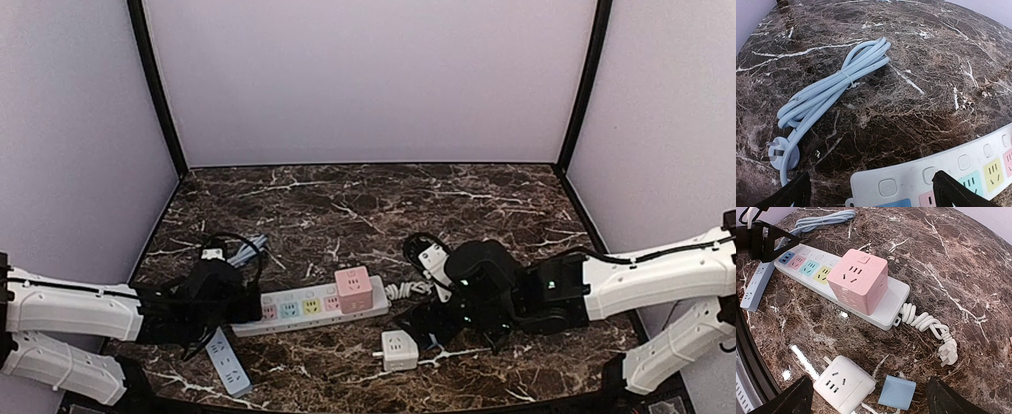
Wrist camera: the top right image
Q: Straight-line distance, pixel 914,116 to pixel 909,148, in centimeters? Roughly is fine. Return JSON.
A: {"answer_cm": 4}
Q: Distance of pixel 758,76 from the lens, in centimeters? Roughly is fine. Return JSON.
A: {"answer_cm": 20}
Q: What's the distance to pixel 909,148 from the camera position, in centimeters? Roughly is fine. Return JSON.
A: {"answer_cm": 16}
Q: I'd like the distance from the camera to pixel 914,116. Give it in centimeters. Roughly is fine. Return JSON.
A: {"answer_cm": 18}
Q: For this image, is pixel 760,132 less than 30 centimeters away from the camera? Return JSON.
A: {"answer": true}
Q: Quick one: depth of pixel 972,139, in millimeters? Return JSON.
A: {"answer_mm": 166}
